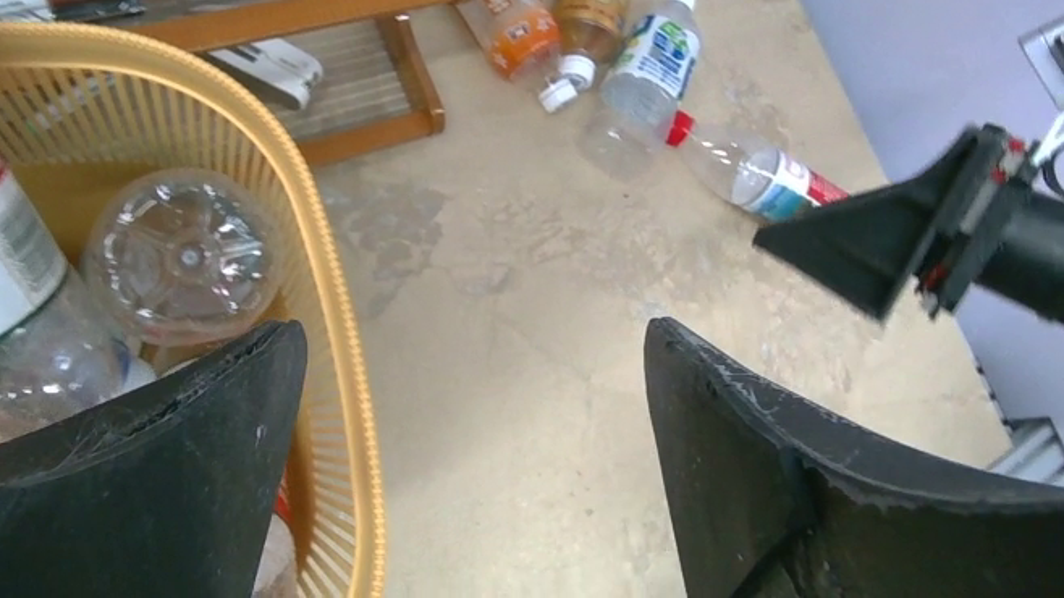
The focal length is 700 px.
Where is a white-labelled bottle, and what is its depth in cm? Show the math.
Position in the image: (738, 162)
Edge pixels: (730, 202), (769, 142)
Apparent span = sqrt((769 - 730)^2 + (202 - 142)^2) = 72 px
True span ≈ 6.5 cm
Distance from the camera = focal length * true span / apparent span = 700 * 6.5 / 72 = 63.2 cm
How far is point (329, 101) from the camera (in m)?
0.56
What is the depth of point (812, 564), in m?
0.07
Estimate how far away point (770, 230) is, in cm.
38.0
